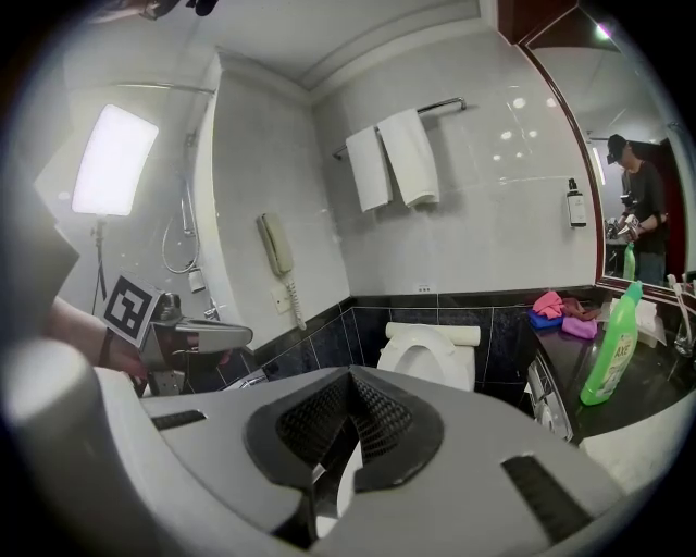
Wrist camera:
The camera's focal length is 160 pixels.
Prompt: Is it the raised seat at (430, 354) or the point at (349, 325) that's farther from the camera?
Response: The point at (349, 325)

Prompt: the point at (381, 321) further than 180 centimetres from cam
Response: No

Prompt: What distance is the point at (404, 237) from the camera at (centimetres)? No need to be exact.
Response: 68 centimetres

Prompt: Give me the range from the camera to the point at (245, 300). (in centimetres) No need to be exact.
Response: 47 centimetres

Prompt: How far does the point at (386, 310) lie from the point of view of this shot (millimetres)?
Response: 817 millimetres

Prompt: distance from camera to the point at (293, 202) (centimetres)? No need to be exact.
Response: 64 centimetres

